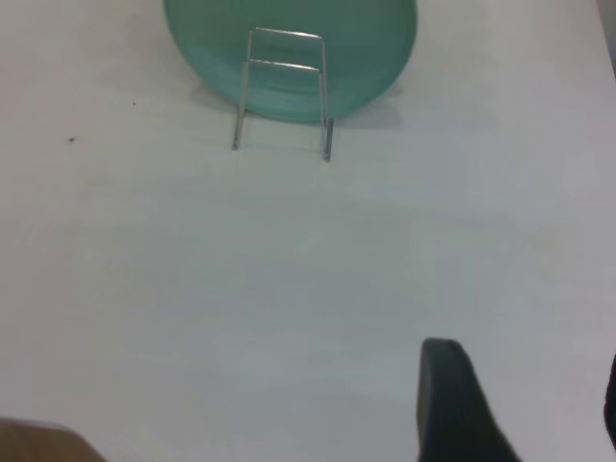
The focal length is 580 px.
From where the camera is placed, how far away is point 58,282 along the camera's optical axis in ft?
1.517

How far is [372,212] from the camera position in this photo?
510 mm

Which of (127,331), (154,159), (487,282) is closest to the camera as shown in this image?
(127,331)

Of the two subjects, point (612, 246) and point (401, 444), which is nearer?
point (401, 444)

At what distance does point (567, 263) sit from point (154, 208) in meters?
0.351

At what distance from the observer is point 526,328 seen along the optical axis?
461 mm

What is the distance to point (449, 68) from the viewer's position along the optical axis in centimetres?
60.5

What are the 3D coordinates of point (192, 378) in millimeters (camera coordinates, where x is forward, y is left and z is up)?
(428, 81, -104)

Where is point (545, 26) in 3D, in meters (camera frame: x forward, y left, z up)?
(0.644, -0.264, 0.229)

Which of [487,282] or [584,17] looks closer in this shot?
[487,282]

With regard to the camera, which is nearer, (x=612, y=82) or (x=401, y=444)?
(x=401, y=444)

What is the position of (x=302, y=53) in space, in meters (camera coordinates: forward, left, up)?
(0.516, 0.000, 0.161)

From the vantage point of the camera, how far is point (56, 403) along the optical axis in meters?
0.415

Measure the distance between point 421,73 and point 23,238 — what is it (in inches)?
15.90

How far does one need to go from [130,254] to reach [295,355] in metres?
0.158

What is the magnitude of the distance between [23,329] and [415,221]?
1.061 ft

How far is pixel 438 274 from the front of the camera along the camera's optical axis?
0.481m

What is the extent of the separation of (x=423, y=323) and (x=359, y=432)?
0.099 m

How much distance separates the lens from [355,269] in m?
0.480

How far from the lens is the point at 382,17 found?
47.6cm

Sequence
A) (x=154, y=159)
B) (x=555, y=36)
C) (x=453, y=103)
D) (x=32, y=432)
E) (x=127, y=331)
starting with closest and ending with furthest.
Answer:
(x=32, y=432)
(x=127, y=331)
(x=154, y=159)
(x=453, y=103)
(x=555, y=36)

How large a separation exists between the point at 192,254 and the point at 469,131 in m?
0.288

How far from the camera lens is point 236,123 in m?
0.555
